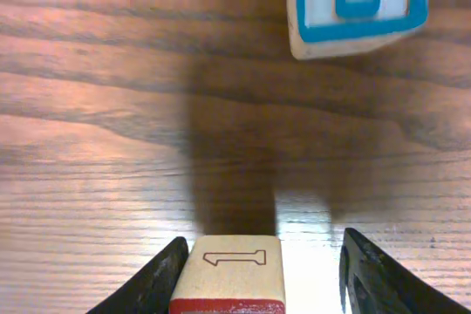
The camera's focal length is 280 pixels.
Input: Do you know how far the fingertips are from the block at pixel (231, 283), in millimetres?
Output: Roughly 22 millimetres.
